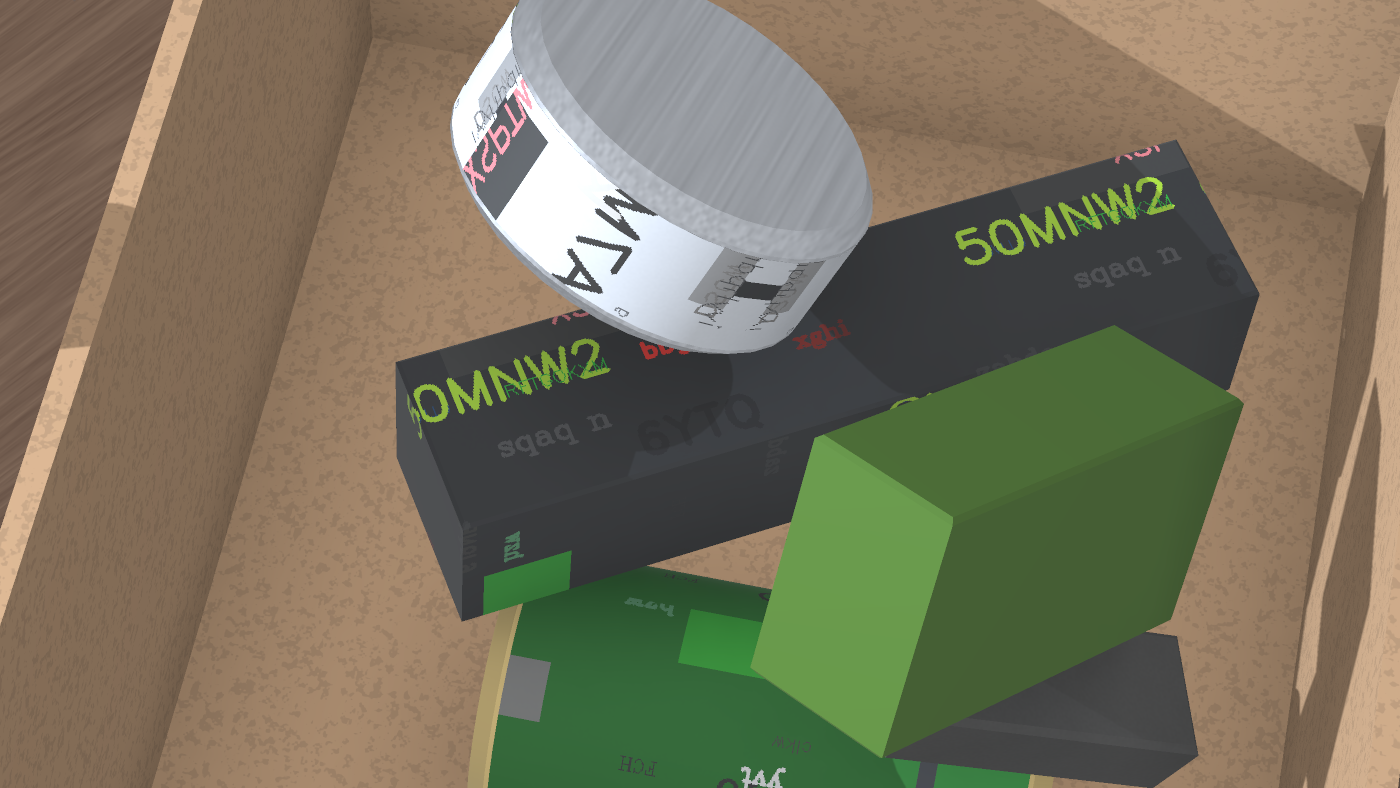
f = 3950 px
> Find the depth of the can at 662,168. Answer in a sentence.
It's about 77.5 centimeters away.
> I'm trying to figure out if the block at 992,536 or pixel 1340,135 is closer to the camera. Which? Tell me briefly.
The block at 992,536, I think.
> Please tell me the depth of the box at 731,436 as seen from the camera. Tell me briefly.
Roughly 81.8 centimeters.
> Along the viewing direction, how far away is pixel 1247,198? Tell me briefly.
Around 97.4 centimeters.
